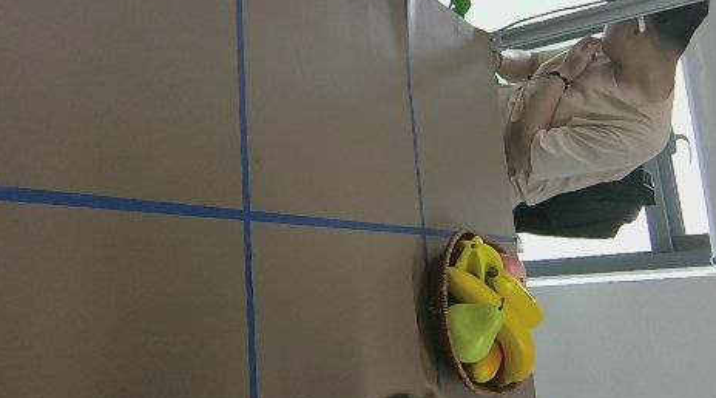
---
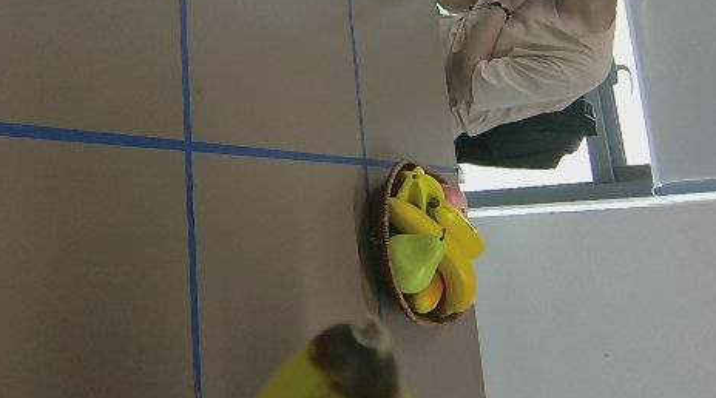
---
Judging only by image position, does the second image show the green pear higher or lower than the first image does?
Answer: higher
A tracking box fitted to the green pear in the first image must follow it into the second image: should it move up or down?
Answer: up
